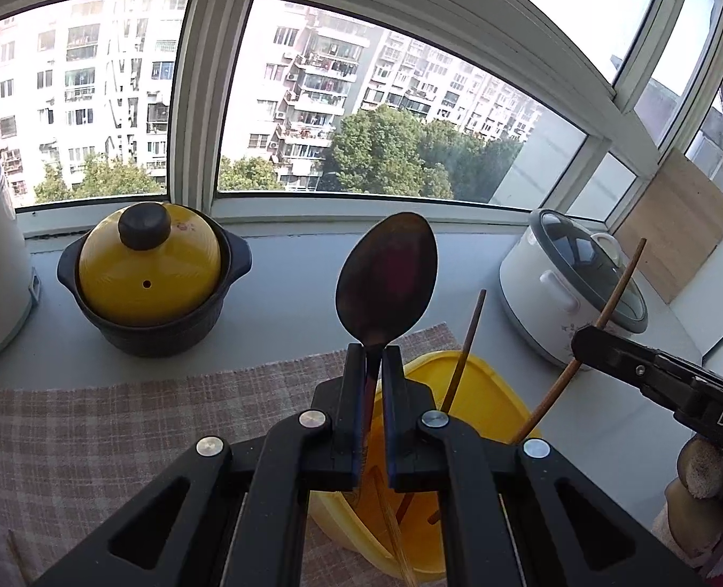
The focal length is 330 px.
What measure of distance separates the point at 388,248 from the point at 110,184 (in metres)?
0.435

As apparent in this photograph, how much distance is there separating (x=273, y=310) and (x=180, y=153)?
22.2 cm

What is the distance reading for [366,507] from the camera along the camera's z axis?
25.1cm

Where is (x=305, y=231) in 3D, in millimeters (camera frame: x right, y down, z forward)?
(-85, -93, 485)

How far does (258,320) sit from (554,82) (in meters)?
0.594

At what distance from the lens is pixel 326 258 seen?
1.515 ft

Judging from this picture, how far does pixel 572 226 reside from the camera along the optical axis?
1.554ft

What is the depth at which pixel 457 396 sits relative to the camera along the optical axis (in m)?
0.236

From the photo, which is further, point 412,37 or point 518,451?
point 412,37

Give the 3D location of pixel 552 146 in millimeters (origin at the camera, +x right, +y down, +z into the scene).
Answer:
(466, -352, 648)

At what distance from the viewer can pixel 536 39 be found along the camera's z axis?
32.3 centimetres

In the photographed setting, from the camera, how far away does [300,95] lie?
367 millimetres

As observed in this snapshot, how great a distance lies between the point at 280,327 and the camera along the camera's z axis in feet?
1.178

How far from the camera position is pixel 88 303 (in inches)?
8.22

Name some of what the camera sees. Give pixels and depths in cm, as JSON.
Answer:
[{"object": "dark spoon", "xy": [386, 275], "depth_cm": 11.6}, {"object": "yellow container", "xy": [497, 404], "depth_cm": 21.6}]

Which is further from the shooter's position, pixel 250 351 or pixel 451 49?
pixel 451 49

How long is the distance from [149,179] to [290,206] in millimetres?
218

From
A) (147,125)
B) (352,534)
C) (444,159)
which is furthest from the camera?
(444,159)
